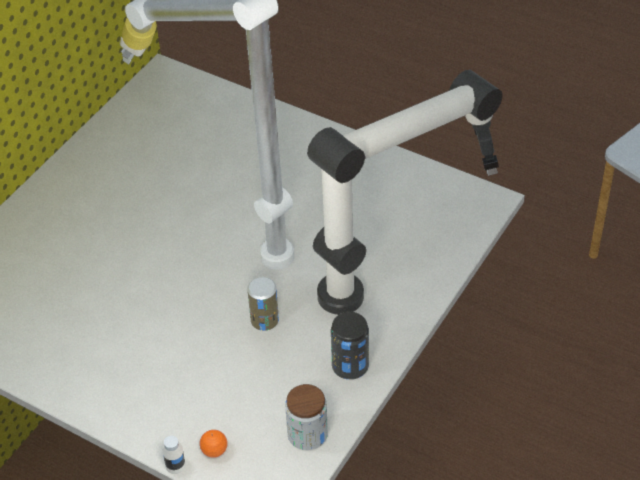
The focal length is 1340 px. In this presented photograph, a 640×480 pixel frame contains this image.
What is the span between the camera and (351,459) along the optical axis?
387.4cm

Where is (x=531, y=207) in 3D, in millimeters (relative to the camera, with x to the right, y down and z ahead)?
(714, -110, 4531)

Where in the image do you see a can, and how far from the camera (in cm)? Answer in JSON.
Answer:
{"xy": [263, 303], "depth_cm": 303.1}

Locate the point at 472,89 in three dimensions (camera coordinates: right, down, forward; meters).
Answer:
(0.344, -0.340, 3.029)

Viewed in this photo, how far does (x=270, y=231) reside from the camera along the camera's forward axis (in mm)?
3159

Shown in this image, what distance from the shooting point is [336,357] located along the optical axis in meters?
2.963

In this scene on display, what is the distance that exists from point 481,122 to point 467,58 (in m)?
2.010

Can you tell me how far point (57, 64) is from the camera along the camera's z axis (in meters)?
3.393

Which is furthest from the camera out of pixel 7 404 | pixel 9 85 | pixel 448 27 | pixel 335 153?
pixel 448 27

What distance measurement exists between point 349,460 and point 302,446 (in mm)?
1028

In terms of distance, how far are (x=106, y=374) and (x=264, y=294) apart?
402mm

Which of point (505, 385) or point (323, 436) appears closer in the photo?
point (323, 436)

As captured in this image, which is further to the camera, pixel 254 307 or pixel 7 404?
pixel 7 404

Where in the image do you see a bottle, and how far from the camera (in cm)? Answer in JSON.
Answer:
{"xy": [173, 455], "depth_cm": 280.6}

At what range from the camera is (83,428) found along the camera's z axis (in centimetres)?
293.9

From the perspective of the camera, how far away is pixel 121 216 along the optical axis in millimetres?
3369

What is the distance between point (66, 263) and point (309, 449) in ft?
2.664

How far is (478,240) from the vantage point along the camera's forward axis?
328.3 centimetres

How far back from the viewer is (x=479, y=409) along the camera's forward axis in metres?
3.980
